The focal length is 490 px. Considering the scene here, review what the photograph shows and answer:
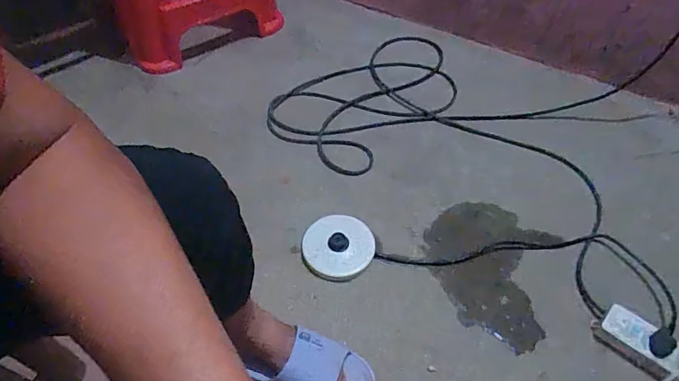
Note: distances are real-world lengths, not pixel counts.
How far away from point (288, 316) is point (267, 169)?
0.996 ft

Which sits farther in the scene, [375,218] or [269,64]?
[269,64]

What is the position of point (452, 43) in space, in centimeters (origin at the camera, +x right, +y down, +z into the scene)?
(26.4, -34.6, 117.1)

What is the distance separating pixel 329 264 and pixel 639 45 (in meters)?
0.810

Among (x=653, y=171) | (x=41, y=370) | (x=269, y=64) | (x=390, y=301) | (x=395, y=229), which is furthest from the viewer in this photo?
(x=269, y=64)

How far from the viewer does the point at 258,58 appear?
1.224 metres

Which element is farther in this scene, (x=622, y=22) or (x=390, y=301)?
(x=622, y=22)

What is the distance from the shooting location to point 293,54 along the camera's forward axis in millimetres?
1234

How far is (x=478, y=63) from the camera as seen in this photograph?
1.164 m

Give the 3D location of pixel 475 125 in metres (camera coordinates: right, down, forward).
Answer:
(0.284, -0.137, 1.046)

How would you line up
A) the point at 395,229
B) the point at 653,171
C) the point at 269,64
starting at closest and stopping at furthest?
the point at 395,229 < the point at 653,171 < the point at 269,64

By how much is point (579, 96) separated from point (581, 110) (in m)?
0.029

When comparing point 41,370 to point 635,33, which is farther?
point 635,33

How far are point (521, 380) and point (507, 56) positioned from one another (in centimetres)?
76.7

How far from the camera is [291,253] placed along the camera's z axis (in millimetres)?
836

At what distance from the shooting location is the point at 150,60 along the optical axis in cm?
111.3

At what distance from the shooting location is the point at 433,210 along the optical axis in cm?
90.8

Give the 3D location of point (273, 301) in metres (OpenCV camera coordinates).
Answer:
(-0.109, 0.180, 0.778)

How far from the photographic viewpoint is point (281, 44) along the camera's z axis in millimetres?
1222

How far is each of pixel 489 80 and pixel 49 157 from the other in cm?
104.9

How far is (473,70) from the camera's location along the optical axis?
3.804 ft

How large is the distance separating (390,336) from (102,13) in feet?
3.041

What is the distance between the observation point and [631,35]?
3.500 ft
